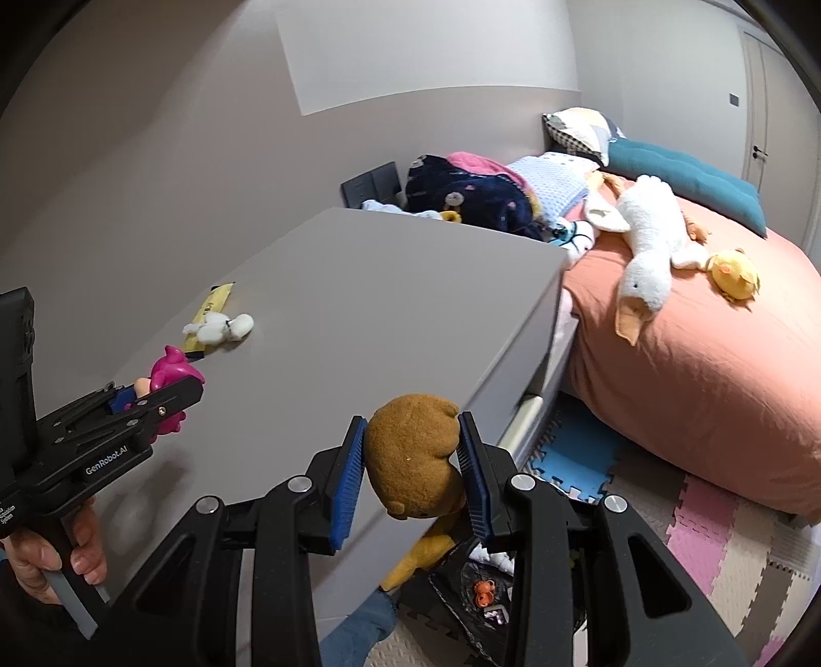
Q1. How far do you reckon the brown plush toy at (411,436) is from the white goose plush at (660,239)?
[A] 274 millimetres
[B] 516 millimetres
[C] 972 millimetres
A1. C

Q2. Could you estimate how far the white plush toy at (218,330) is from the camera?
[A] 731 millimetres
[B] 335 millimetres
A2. B

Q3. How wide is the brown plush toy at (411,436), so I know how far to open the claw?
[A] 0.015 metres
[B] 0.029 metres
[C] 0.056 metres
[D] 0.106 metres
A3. B

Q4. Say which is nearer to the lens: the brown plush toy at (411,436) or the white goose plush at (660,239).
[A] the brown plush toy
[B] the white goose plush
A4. A

